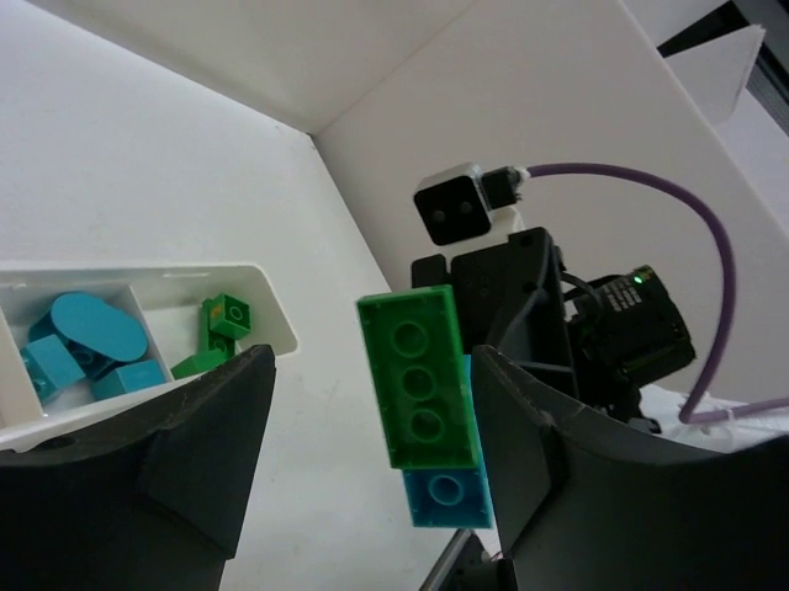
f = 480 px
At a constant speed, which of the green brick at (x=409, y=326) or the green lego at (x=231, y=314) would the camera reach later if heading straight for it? the green lego
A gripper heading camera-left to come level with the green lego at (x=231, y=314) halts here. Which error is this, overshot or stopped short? stopped short
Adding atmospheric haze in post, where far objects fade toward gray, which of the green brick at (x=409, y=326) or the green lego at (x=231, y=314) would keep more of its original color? the green brick
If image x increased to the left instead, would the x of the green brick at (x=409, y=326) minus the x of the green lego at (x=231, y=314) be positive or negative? negative
